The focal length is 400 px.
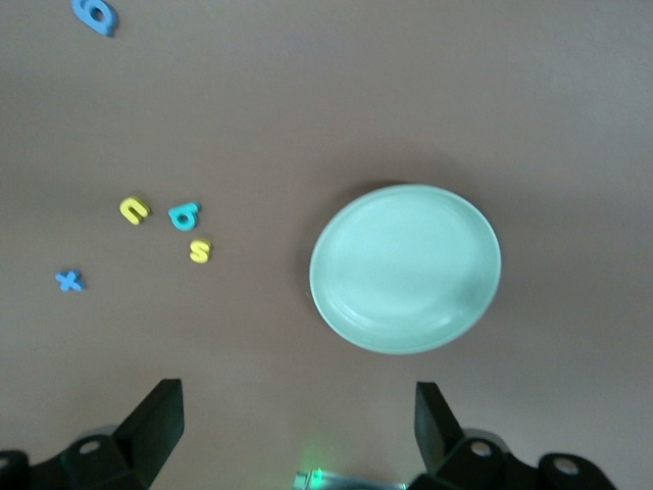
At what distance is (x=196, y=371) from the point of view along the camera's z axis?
1.664 ft

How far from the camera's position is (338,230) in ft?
1.326

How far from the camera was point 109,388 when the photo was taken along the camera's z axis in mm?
523

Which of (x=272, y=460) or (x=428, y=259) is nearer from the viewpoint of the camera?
(x=428, y=259)

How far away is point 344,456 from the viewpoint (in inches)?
22.33

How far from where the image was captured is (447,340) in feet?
1.465

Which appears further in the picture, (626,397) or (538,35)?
(626,397)

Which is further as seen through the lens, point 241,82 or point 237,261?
point 237,261

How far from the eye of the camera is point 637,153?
378mm

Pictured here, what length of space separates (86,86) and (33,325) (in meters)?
0.306

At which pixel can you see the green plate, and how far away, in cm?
(405,268), 43.1 cm

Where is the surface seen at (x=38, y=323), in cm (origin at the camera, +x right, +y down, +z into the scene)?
(-35.8, 9.4, 48.1)

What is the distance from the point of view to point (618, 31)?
0.336m

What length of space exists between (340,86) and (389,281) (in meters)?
0.208

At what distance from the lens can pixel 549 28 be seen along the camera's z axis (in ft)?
1.102

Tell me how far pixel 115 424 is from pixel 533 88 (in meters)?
0.655

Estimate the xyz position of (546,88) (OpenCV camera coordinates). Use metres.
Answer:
(0.198, -0.144, 0.356)

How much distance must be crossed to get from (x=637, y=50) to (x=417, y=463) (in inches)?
21.85
